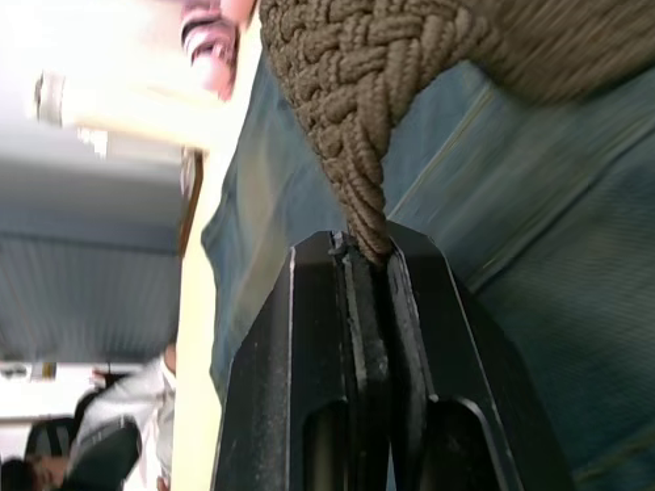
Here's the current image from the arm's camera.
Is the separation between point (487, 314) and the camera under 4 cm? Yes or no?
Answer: no
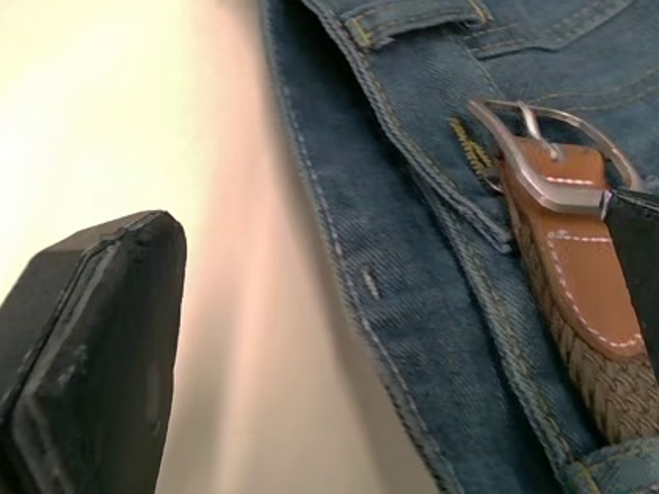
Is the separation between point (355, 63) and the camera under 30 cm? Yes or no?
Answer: yes
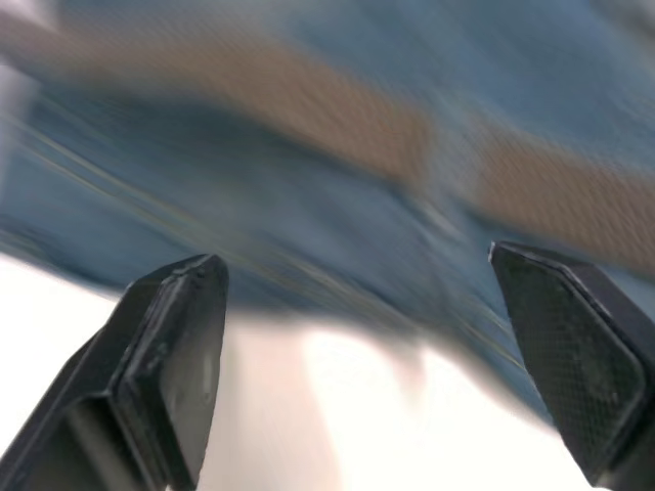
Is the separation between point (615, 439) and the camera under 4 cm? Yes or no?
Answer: no
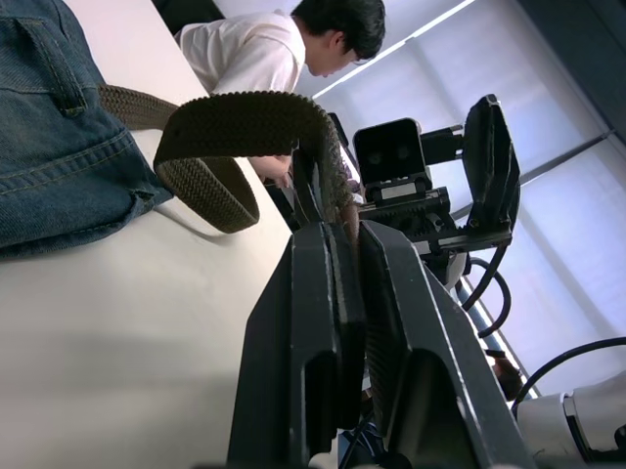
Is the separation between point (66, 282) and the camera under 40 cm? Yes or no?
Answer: yes
